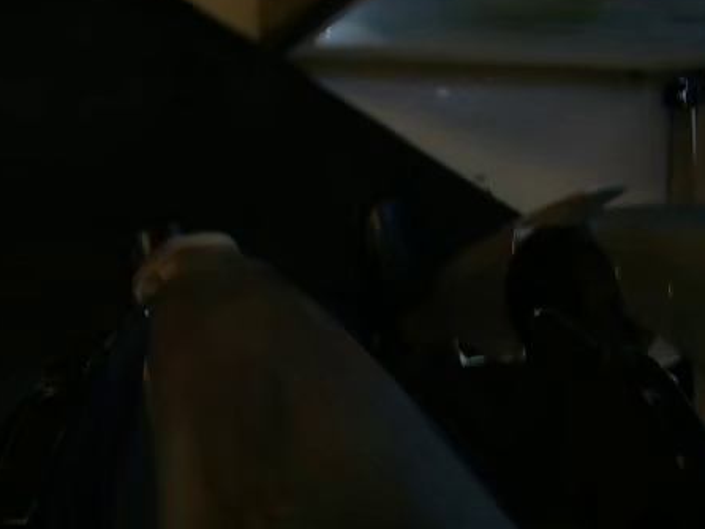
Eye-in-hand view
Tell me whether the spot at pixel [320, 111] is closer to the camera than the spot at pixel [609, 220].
No.
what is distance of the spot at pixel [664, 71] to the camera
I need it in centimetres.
Around 80.7 cm.
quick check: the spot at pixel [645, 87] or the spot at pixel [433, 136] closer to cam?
The spot at pixel [433, 136].
